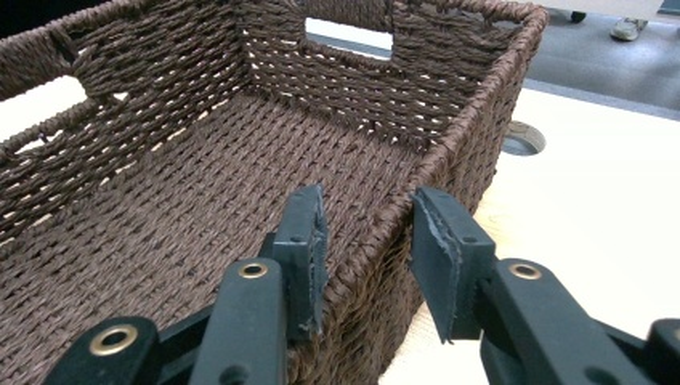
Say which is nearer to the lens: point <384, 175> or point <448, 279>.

point <448, 279>

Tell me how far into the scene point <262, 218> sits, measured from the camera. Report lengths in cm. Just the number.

24.6

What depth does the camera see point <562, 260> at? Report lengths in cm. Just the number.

22.4

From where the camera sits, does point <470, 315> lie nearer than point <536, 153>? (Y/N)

Y

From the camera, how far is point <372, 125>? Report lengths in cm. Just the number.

29.9

